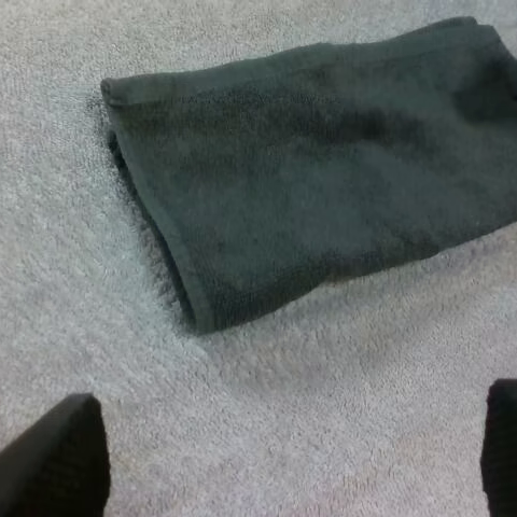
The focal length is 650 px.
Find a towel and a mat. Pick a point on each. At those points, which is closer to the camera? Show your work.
Towel: pixel (344, 182), depth ~ 37.8 cm
Mat: pixel (22, 217), depth ~ 31.7 cm
Compare the depths: 31.7 < 37.8
Answer: mat
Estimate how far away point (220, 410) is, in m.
0.318
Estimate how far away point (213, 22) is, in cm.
39.6
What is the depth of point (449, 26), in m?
0.451
